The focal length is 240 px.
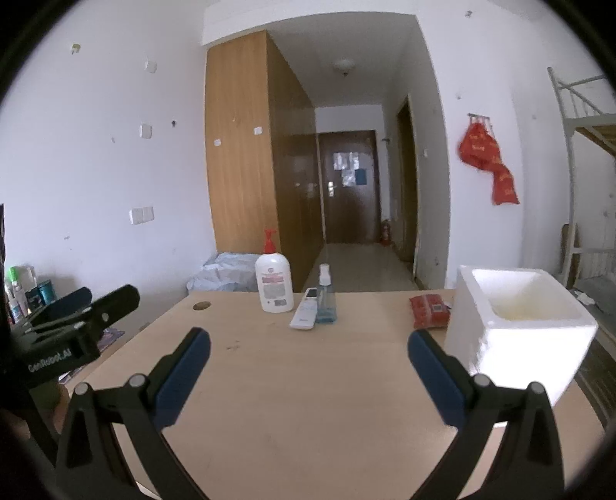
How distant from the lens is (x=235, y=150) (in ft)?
5.393

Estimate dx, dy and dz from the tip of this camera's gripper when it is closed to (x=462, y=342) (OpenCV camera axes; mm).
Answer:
(191, 64, 106)

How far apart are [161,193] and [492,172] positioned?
2.287 m

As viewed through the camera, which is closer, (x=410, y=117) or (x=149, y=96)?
(x=149, y=96)

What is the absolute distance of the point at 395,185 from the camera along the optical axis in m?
3.204

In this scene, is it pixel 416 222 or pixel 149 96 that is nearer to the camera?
pixel 149 96

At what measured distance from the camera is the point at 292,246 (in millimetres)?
2144

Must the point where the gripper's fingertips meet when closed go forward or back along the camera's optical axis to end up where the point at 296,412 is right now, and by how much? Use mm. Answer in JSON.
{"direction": "forward", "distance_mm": 147}

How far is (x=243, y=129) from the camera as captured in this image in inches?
62.17

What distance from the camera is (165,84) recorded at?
1064 mm

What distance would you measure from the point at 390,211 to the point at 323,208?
1.179 meters

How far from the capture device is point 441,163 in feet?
4.701

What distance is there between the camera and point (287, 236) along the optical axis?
1.994 m

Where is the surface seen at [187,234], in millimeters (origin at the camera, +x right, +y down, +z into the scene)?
(-872, -199, 1539)

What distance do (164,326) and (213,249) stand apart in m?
1.470

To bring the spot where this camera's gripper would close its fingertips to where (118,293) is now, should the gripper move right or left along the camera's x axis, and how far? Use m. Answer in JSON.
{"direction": "left", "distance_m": 0.128}

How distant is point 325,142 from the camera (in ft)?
12.349

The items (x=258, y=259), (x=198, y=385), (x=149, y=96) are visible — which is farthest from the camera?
(x=149, y=96)

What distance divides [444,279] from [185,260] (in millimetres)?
1906

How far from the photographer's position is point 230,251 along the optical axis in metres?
1.913

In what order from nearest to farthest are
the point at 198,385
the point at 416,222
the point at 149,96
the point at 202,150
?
the point at 198,385, the point at 149,96, the point at 202,150, the point at 416,222

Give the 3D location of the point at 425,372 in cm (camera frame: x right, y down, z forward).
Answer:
(4.9, 4.7, 8.3)

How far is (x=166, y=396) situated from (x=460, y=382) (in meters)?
0.104

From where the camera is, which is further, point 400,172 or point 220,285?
point 400,172

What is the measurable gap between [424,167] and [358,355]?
6.640ft

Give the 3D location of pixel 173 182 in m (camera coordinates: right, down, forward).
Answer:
(-0.920, -0.544, 1.362)

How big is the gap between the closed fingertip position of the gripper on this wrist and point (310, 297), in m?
0.464
